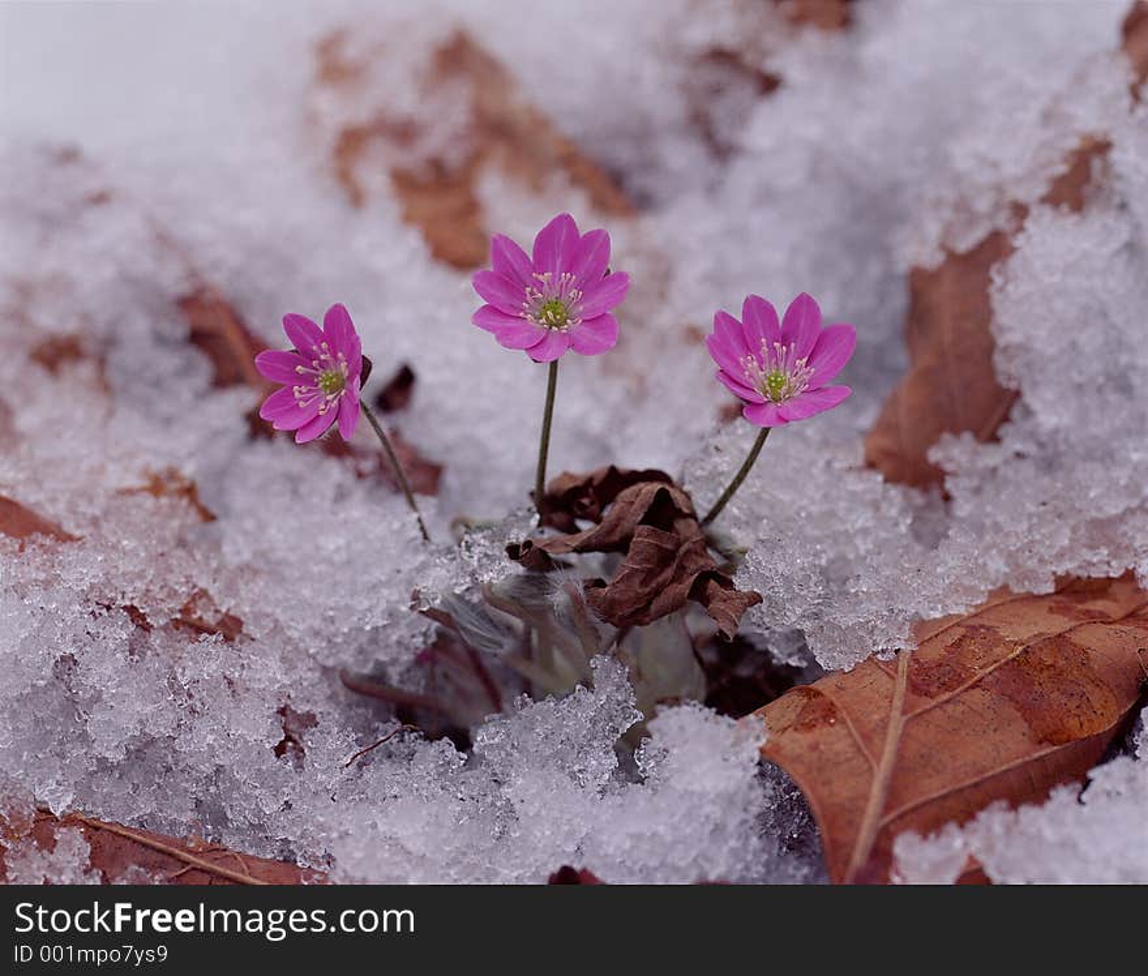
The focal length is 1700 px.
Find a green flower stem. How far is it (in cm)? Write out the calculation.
Pixel: (545, 436)
Edges: (538, 509), (556, 359)
Apparent size = sqrt((556 - 538)**2 + (509 - 359)**2) = 151 px
Physical size ~ 2.4 cm
Distance = focal length * physical size / apparent size = 1700 * 2.4 / 151 = 27.0 cm
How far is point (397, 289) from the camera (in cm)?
35.6
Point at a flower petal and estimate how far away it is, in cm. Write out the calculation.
Pixel: (509, 328)
Edges: (474, 315), (540, 341)
Apparent size = sqrt((540 - 474)**2 + (341 - 315)**2) = 71 px
Physical size ~ 1.1 cm
Distance = focal length * physical size / apparent size = 1700 * 1.1 / 71 = 26.3 cm
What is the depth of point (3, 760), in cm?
25.8
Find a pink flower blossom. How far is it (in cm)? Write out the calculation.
Pixel: (552, 292)
Edges: (475, 312), (629, 283)
Apparent size = sqrt((629 - 475)**2 + (312 - 283)**2) = 157 px
Physical size ~ 2.4 cm
Distance = focal length * physical size / apparent size = 1700 * 2.4 / 157 = 26.0 cm
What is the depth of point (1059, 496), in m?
0.29
